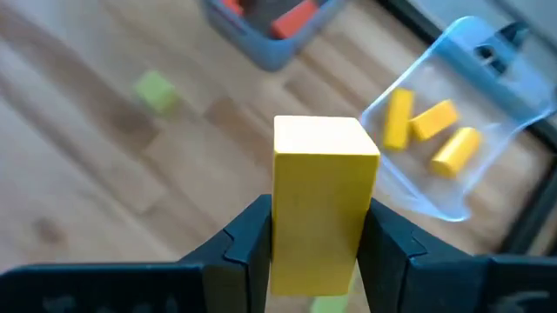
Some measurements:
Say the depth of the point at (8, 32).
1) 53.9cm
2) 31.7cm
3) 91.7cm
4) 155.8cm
2
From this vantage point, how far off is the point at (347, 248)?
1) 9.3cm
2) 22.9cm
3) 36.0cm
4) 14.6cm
1
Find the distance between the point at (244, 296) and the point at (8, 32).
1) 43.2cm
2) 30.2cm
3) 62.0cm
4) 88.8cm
1
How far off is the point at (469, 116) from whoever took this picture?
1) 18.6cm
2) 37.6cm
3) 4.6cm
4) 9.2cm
2
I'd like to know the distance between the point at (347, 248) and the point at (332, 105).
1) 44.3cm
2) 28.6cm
2
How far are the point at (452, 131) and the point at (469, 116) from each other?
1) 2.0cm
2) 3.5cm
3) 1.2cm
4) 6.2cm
2
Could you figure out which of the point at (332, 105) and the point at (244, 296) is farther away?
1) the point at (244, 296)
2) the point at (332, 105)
2
